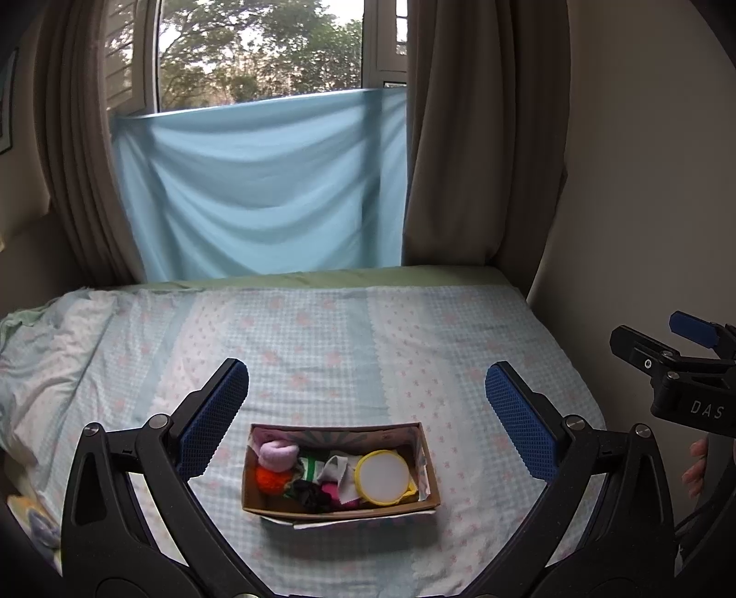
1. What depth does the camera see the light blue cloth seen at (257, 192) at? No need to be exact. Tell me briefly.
Roughly 101 centimetres from the viewpoint.
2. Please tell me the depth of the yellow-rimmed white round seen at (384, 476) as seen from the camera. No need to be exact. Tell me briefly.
Estimated at 42 centimetres.
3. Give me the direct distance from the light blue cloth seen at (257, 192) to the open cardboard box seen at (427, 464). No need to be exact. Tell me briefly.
Straight line: 104 centimetres.
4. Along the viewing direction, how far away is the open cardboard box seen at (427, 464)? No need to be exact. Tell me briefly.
It's 40 centimetres away.
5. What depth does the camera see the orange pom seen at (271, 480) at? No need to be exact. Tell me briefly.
It's 38 centimetres away.
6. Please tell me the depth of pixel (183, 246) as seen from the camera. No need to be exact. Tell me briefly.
I'd say 109 centimetres.
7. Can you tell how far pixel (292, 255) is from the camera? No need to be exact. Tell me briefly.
Approximately 119 centimetres.
